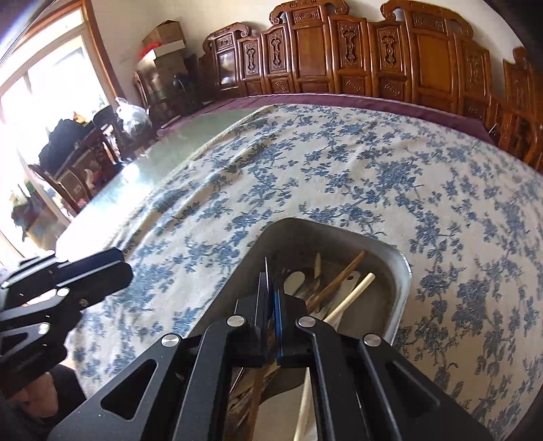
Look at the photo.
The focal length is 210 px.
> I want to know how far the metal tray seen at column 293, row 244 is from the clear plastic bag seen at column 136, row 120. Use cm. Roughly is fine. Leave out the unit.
189
